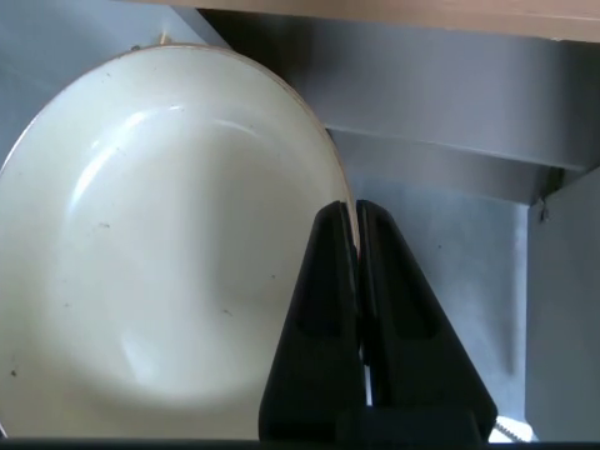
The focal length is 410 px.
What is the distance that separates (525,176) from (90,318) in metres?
0.750

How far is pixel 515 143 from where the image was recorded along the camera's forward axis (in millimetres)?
494

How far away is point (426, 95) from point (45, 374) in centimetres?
51.4

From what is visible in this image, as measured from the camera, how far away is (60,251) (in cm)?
17.5

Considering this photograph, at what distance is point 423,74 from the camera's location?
0.541 metres

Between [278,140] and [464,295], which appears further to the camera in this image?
[464,295]

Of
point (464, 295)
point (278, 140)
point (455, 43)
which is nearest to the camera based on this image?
point (278, 140)

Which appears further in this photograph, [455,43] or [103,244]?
[455,43]

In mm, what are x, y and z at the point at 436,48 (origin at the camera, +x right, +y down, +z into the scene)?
(184, -237, 537)

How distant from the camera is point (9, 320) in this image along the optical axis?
6.40 inches

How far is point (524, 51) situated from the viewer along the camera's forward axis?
19.57 inches

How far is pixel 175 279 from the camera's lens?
17.0 cm

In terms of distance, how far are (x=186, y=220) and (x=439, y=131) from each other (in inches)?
17.39

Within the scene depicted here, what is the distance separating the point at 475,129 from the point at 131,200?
462mm

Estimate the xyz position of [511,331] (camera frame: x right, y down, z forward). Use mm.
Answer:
(432, 218, 810)

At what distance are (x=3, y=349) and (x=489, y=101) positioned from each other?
53.7 cm

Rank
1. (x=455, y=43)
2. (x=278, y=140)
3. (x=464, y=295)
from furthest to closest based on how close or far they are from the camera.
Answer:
(x=464, y=295), (x=455, y=43), (x=278, y=140)

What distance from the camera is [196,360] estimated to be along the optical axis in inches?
6.56

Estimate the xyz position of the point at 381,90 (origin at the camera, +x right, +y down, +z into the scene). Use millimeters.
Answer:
(113, -185, 558)

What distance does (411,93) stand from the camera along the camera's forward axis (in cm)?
54.4

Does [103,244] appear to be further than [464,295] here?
No

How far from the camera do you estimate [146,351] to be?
6.71 inches

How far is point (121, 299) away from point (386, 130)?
452 millimetres
